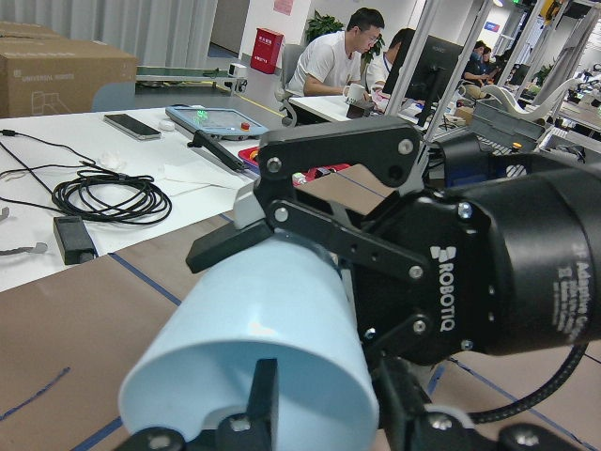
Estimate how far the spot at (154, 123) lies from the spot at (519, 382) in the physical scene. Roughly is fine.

Around 1.17 meters, point to point.

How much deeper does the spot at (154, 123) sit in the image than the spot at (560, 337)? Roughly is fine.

Something like 1.17 meters.

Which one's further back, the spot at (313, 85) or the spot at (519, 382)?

The spot at (313, 85), it's more distant.

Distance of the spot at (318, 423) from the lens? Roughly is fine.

It's 0.16 meters away.

